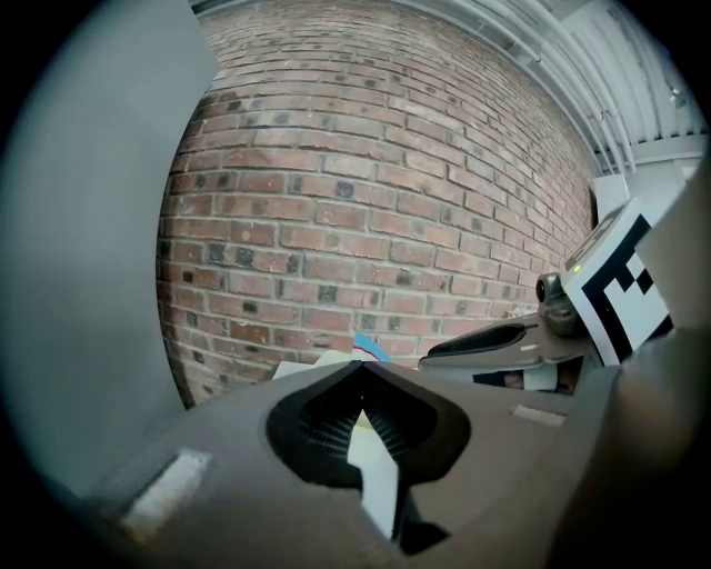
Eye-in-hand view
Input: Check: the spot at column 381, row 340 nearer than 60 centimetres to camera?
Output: Yes
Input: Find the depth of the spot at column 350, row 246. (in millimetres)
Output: 348 millimetres
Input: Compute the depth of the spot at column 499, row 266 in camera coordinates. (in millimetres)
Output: 414 millimetres
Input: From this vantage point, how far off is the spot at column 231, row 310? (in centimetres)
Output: 33.2 centimetres
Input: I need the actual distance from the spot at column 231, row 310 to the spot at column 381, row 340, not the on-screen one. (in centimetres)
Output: 36.3 centimetres
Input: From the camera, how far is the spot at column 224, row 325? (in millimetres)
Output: 334 millimetres
